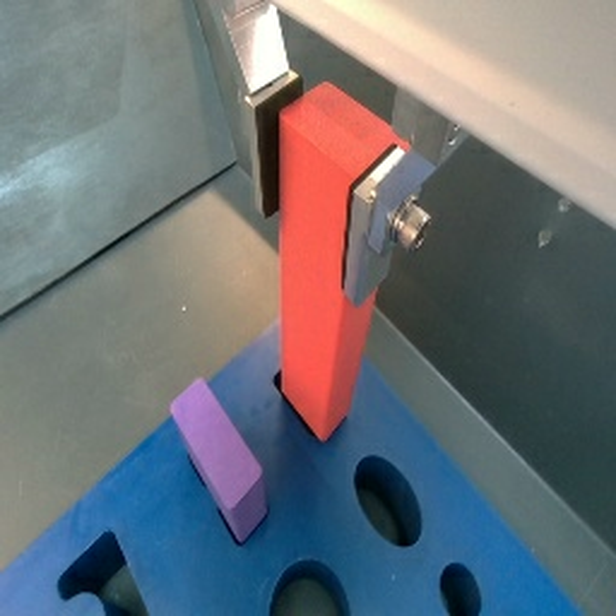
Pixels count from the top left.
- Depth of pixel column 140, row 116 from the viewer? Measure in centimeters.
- Approx. 38.5 centimeters.
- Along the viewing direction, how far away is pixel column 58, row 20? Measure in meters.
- Approx. 0.350 meters.
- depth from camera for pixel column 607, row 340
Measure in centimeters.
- Approx. 23.2 centimeters.
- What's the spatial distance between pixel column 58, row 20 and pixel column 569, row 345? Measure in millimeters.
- Approx. 474 millimeters.
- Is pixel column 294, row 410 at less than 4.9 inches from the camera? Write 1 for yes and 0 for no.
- 0
